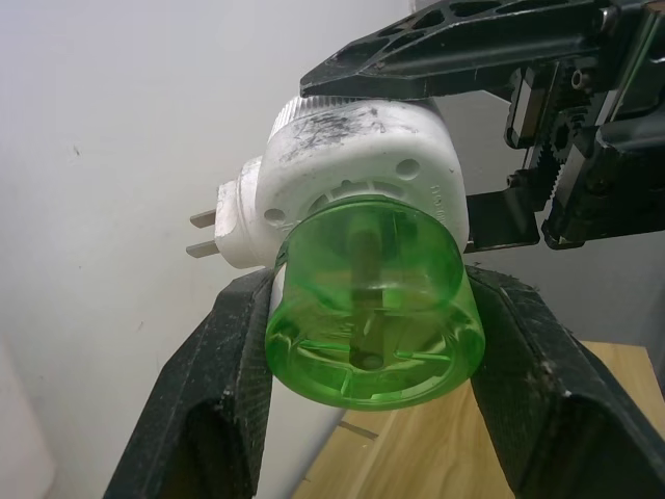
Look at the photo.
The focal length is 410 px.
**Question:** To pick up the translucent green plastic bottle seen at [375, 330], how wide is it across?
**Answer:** 3.6 centimetres

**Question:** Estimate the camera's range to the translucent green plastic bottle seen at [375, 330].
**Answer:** 7.1 centimetres

